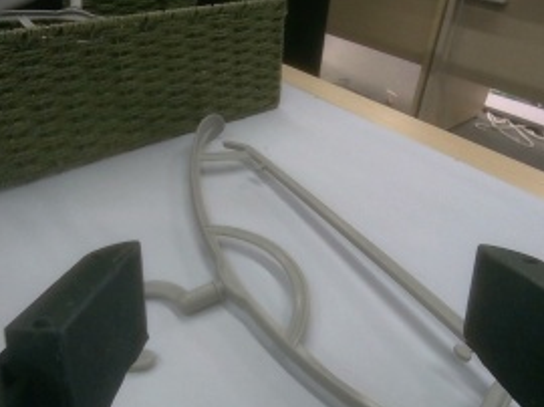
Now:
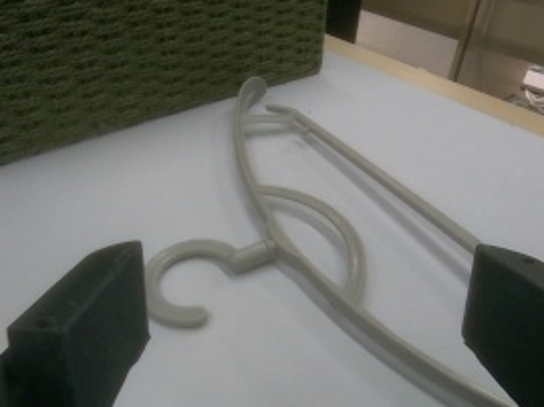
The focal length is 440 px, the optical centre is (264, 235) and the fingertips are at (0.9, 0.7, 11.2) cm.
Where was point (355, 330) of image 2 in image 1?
[298, 370]
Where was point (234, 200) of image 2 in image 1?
[187, 239]
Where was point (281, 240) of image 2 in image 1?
[229, 281]
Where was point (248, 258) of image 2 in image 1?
[197, 300]
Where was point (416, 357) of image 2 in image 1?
[352, 398]
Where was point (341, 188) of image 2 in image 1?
[291, 226]
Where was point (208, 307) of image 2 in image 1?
[157, 349]
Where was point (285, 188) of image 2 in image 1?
[236, 228]
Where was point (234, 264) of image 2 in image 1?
[184, 306]
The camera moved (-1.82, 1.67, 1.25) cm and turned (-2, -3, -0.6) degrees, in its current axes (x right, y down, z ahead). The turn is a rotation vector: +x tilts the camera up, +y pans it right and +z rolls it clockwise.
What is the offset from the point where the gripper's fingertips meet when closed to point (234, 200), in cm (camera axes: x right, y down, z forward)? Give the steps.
Same point in image 1: (187, 239)
Lens distortion: small
Corrected for the turn = (187, 239) rotated by (2, 3, 0.6) degrees = (211, 223)
Parallax in x = 211 - 234 = -23 px
Pixels from centre = 211 - 264 = -53 px
Depth = (focal length · move right - pixels from centre · move ahead) / parallax = (440 · (-1.82) - (-53) · 1.25) / (-23) = (-800.8 - (-66.25)) / (-23) = -734.55 / (-23) = 31.9 cm
Right of the camera = (x - centre x) · depth / focal length = (234 - 264) · 31.9 / 440 = -2.2 cm
Down from the camera = (y - centre y) · depth / focal length = (200 - 235) · 31.9 / 440 = -2.5 cm
From the fingertips = (right, down, depth) - fingertips = (-2.2, -2.5, 31.9) - (0.9, 0.7, 11.2) = (-3.1, -3.2, 20.7) cm
Would closing now pinch that exact spot? no
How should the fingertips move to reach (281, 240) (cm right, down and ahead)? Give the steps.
Same point in image 1: (229, 281)
Lens distortion: small
Corrected for the turn = (229, 281) rotated by (2, 3, 0.6) degrees = (252, 265)
Parallax in x = 252 - 281 = -29 px
Pixels from centre = 252 - 264 = -12 px
Depth = (focal length · move right - pixels from centre · move ahead) / parallax = (440 · (-1.82) - (-12) · 1.25) / (-29) = (-800.8 - (-15)) / (-29) = -785.8 / (-29) = 27.1 cm
Right of the camera = (x - centre x) · depth / focal length = (281 - 264) · 27.1 / 440 = 1.0 cm
Down from the camera = (y - centre y) · depth / focal length = (240 - 235) · 27.1 / 440 = 0.3 cm
From the fingertips = (right, down, depth) - fingertips = (1.0, 0.3, 27.1) - (0.9, 0.7, 11.2) = (0.1, -0.4, 15.9) cm
Would closing now pinch that exact spot? no
